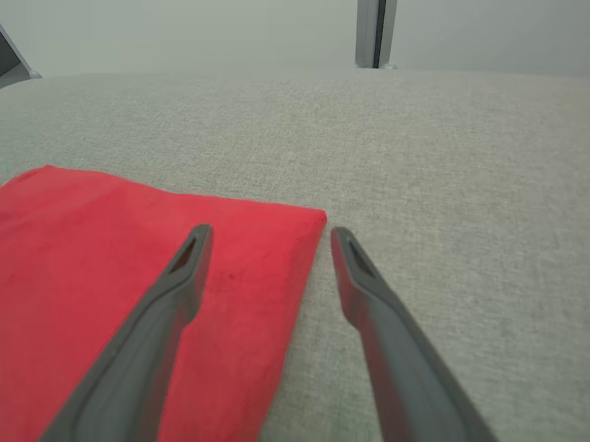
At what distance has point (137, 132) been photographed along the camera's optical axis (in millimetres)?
264

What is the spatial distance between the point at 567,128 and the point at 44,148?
0.436 m

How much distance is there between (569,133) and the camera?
0.219m

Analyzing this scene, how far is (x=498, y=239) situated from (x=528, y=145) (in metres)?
0.095

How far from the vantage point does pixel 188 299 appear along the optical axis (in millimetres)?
81

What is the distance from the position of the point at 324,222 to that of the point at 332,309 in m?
0.047

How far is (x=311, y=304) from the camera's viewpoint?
5.73 inches

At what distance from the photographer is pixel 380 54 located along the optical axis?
579 millimetres

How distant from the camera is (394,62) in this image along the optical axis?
579 millimetres

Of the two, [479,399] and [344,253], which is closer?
[344,253]

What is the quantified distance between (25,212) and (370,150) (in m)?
0.226

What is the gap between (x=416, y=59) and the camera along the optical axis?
564 mm

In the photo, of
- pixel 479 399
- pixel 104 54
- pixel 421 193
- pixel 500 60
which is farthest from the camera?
pixel 104 54

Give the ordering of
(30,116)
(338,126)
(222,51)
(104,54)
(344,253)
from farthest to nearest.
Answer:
(104,54)
(222,51)
(30,116)
(338,126)
(344,253)

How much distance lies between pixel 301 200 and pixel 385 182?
0.055 metres

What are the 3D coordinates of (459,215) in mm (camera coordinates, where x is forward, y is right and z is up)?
(172, 91, 3)

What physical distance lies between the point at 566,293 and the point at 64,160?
350 mm

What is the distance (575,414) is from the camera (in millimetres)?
113

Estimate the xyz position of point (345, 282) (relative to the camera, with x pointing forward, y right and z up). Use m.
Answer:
(0.089, 0.014, -0.018)

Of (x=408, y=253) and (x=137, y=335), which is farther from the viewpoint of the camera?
(x=408, y=253)

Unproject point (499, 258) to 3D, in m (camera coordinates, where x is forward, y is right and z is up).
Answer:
(0.154, 0.100, -0.018)

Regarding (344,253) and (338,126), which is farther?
(338,126)

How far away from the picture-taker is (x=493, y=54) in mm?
524
